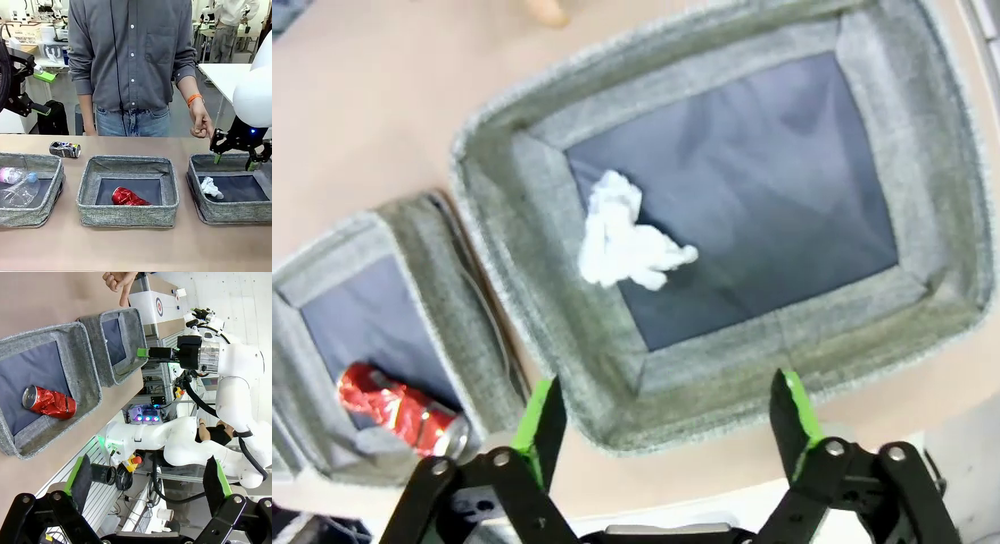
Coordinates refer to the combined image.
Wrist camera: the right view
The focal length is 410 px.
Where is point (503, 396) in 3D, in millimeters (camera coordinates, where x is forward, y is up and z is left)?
(289, -88, 102)

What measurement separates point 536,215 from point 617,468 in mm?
232

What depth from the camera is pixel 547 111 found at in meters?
0.245

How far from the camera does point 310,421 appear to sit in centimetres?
33.4

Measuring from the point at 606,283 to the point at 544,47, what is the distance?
177 millimetres

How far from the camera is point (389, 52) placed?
0.861 ft

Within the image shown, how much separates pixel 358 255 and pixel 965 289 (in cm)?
48.3

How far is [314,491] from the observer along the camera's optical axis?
0.441 metres

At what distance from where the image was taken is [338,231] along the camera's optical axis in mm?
237

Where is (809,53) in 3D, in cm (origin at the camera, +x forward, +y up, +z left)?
(23.5, 15.3, -11.4)

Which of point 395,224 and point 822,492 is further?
point 395,224

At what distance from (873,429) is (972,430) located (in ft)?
4.439

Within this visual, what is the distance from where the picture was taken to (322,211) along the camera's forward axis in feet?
1.006

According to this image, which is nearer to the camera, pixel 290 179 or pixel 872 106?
pixel 872 106

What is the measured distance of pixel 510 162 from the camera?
257 millimetres

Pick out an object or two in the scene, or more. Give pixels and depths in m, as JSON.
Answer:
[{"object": "crumpled white paper wad", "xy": [625, 236], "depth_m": 0.273}]

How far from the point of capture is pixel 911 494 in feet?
0.234

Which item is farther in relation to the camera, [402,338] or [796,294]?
[402,338]
